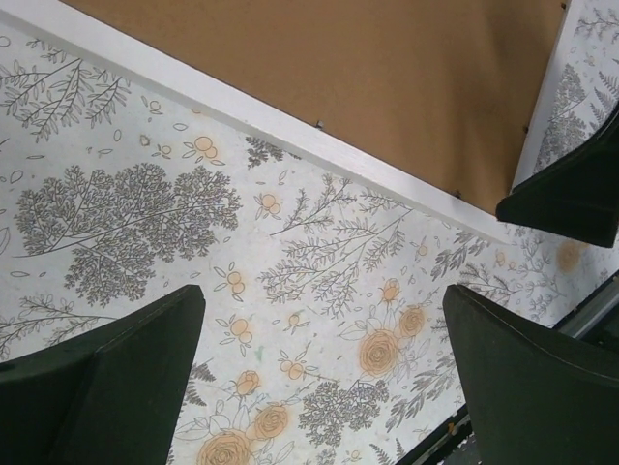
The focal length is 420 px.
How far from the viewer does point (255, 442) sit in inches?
12.58

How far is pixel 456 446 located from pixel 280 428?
0.648 ft

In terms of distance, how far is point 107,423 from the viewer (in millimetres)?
86

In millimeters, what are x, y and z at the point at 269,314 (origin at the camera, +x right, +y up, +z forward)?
(-30, -62, 315)

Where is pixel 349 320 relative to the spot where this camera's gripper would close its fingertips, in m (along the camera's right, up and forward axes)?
(0.028, -0.052, 0.195)

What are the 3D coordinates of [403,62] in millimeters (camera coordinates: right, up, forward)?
(77, 138, 336)

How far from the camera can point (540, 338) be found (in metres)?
0.089

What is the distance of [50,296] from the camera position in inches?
10.18

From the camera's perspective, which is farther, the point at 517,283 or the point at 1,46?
the point at 517,283

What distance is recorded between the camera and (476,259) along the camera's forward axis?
39.6cm

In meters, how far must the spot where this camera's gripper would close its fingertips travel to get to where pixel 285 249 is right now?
0.169

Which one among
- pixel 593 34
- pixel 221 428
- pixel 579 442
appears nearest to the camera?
pixel 579 442

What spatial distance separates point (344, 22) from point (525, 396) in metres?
0.298

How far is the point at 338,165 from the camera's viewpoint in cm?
31.4

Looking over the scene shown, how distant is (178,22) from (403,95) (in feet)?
0.578

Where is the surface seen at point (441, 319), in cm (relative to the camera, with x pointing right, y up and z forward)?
(12.4, -8.1, 38.3)

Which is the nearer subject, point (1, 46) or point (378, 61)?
point (1, 46)

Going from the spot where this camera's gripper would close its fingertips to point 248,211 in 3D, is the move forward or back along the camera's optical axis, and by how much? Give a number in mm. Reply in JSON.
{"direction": "forward", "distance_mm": 154}

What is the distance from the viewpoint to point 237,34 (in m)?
0.281

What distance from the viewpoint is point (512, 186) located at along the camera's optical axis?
15.48 inches

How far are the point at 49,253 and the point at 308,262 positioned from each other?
6.67 inches

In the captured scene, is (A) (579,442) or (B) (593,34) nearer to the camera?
(A) (579,442)

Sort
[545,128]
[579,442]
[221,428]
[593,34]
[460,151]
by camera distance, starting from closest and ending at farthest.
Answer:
[579,442] → [221,428] → [460,151] → [545,128] → [593,34]

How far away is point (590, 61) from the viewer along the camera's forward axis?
1.438ft

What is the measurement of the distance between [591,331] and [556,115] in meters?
0.257

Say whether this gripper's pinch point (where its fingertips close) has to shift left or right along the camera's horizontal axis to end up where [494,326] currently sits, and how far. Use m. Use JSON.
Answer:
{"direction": "right", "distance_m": 0.041}

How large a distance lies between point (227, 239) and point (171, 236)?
38 mm
